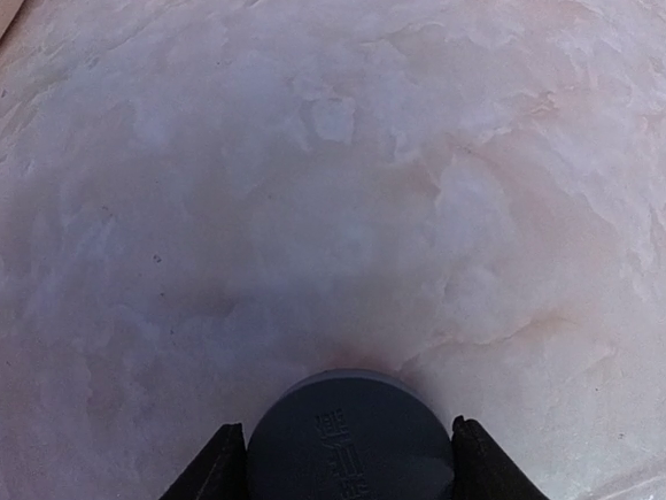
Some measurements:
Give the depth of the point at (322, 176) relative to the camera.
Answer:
12 centimeters
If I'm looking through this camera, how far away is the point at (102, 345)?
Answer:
11 centimeters
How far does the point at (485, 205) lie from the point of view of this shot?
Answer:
12 centimeters
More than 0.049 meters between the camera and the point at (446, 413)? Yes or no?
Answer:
Yes
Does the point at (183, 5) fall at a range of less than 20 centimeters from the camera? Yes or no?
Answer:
Yes
